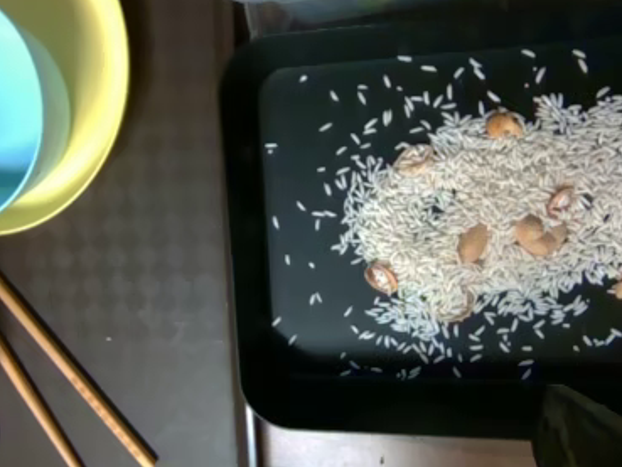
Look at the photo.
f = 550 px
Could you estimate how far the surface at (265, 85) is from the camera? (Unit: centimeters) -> around 28.2cm
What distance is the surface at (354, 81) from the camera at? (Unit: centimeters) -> around 27.8cm
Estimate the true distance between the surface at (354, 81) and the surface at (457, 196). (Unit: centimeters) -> around 7.7cm
